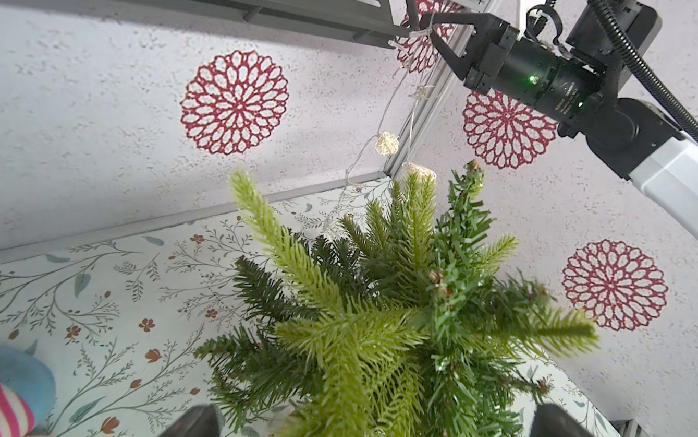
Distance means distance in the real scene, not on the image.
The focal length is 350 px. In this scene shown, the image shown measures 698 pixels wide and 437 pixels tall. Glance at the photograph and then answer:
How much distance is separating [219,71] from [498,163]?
1.903ft

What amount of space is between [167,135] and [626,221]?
77.3cm

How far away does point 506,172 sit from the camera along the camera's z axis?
75.2 centimetres

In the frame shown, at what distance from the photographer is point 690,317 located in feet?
1.80

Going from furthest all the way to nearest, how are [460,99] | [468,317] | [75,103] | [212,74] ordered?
1. [460,99]
2. [212,74]
3. [75,103]
4. [468,317]

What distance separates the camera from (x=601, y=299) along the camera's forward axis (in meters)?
0.65

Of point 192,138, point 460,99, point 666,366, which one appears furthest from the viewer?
point 460,99

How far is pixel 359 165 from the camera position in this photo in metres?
0.81

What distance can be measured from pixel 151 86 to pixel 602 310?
844mm

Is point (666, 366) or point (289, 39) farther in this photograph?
point (666, 366)

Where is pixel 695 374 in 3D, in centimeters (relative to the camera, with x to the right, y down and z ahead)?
(62.0, 26.0, 56.0)

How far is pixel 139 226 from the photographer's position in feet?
1.84

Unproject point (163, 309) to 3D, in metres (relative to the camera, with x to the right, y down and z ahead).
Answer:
(-0.236, 0.111, 0.479)

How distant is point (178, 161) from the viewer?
550 millimetres

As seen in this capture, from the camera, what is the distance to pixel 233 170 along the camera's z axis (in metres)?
0.62

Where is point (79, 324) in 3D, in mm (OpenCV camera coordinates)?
(-308, 115, 437)

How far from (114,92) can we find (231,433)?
39.3 centimetres

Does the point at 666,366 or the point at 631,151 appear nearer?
the point at 631,151

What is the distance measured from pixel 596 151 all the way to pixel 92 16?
53.4 cm

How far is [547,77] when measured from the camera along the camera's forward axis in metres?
0.35

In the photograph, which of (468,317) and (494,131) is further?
(494,131)

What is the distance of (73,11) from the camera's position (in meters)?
0.37

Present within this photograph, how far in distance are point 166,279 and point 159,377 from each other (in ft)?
0.42
